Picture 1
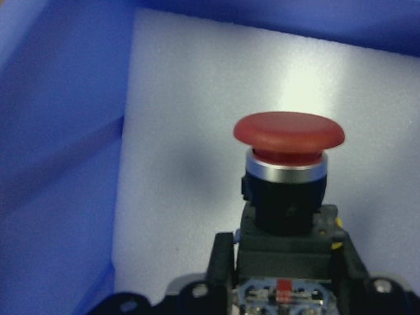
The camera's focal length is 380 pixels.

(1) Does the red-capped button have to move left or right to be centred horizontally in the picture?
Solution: Left.
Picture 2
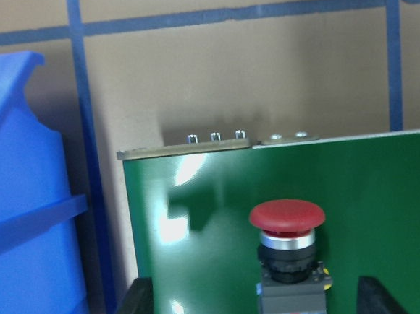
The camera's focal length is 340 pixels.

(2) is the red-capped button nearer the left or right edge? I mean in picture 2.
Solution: Right.
